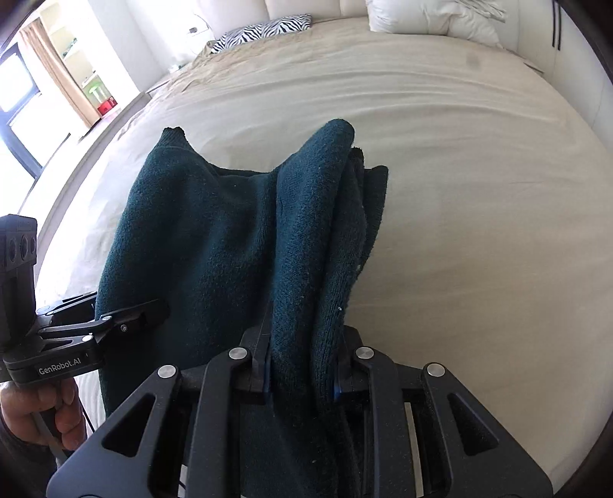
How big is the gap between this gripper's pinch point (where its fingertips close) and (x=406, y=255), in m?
0.141

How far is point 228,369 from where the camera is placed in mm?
68

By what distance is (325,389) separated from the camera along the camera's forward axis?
0.074 m

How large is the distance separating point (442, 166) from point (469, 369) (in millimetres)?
246

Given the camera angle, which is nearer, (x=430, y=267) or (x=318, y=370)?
(x=318, y=370)

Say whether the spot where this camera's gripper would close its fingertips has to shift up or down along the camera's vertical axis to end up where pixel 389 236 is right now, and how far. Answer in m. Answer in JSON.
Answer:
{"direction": "up", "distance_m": 0.045}

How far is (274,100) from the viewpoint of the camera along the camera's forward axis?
431mm

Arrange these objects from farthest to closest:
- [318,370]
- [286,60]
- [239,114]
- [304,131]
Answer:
[286,60] > [239,114] > [304,131] > [318,370]

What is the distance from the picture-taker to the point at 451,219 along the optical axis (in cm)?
22.2

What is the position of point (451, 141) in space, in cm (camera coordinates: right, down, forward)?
(23.3, -15.6, 27.7)

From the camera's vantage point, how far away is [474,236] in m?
0.206

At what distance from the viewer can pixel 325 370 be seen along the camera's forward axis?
0.076m

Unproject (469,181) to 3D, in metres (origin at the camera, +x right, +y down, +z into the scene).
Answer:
(0.222, -0.082, 0.239)

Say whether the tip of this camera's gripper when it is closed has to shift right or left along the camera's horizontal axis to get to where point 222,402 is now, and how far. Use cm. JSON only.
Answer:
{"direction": "left", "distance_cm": 2.3}

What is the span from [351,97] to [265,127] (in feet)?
0.576

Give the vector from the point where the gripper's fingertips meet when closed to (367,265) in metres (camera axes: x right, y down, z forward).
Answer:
(0.066, -0.016, 0.092)

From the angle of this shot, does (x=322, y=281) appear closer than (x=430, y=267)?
Yes

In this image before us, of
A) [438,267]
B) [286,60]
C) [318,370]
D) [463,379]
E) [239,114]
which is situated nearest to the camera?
[318,370]

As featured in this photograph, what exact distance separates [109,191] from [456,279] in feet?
2.258

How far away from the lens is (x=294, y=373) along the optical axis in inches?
3.04

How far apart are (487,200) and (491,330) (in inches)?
6.27

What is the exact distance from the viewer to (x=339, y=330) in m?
0.083

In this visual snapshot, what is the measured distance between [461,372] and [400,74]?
1.926 feet

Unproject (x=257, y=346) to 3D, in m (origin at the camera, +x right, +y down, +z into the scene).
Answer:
(-0.016, 0.039, 0.085)

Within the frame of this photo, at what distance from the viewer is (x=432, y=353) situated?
16.7 cm

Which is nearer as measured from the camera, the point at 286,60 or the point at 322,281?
the point at 322,281

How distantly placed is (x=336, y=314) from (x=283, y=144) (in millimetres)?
317
